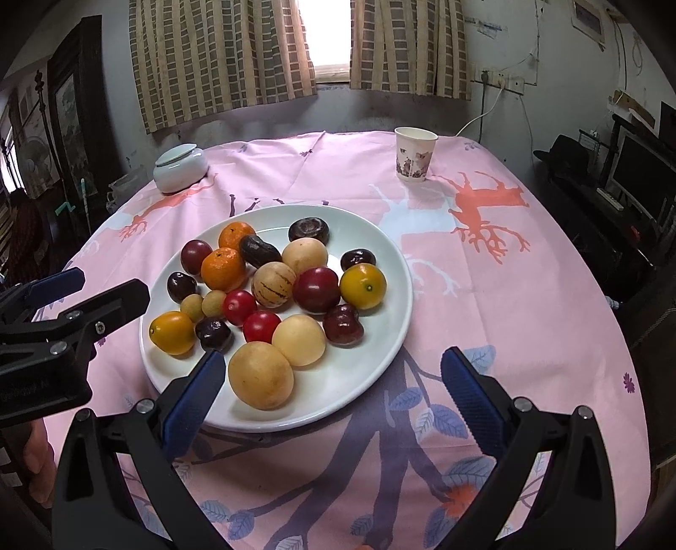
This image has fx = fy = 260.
What does the red fruit near (240, 304) measure across? Answer in centimeters.
Around 2.5 cm, I'd say.
Along the viewing direction, how far away is the tan round fruit near (259, 373)? Answer in centimeters.
14.6 cm or so.
distance from camera to the red fruit near (240, 304)? Answer in centimeters.
I'd say 19.9 cm.
